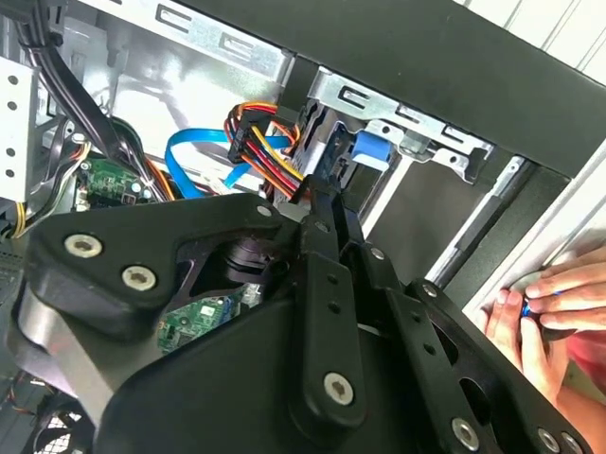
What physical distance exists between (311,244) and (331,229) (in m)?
0.02

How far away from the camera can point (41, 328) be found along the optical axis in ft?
0.22

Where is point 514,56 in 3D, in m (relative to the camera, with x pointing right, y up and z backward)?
(0.078, 0.062, -0.136)

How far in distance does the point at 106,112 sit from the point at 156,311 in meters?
0.22

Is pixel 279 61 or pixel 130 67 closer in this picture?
pixel 279 61

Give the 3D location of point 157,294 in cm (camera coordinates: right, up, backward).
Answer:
(-2.6, -1.3, -6.8)

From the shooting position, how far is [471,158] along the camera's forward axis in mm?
169

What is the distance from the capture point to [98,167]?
12.24 inches

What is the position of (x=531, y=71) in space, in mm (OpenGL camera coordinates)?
(86, 58, -139)

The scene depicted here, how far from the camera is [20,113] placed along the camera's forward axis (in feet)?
0.47

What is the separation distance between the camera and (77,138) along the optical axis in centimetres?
26.4

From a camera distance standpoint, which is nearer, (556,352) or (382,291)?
(382,291)

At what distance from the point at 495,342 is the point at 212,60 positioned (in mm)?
414

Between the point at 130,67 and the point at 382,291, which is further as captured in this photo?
the point at 130,67

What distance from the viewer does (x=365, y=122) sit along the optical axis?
0.16 meters

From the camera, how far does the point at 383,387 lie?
76 millimetres

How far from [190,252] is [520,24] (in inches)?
12.69

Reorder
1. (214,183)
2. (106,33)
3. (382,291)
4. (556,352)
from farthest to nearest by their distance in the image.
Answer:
(556,352)
(214,183)
(106,33)
(382,291)

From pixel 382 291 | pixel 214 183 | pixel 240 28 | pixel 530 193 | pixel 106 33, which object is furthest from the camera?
pixel 214 183

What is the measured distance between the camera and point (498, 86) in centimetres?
14.1

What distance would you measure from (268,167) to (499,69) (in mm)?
98

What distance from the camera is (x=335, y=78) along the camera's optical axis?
13.9 cm

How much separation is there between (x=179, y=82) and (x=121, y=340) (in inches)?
10.70
